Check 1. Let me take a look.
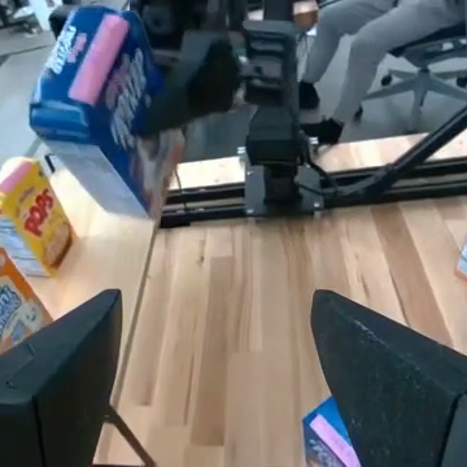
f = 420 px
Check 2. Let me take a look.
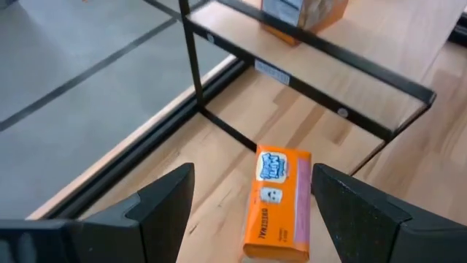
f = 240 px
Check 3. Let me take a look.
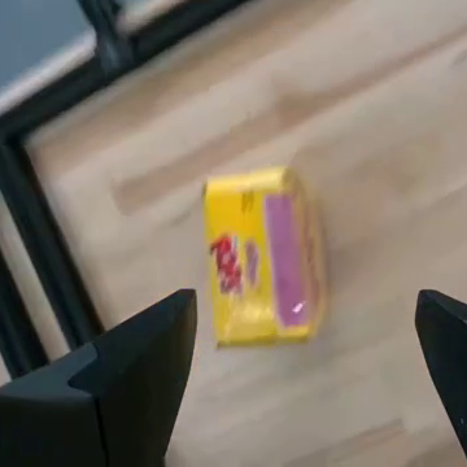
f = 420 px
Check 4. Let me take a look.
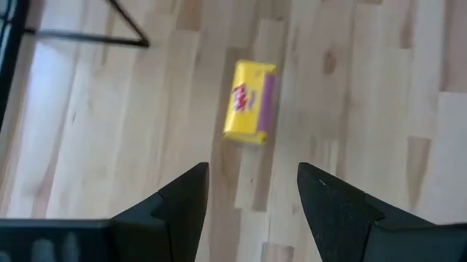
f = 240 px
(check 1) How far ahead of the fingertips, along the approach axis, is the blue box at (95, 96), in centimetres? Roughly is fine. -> About 12 cm.
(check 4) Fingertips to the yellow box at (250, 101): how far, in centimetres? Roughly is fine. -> Close to 11 cm.
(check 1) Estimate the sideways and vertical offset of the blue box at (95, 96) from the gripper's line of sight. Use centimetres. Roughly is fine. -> Just 5 cm to the left and 5 cm up.
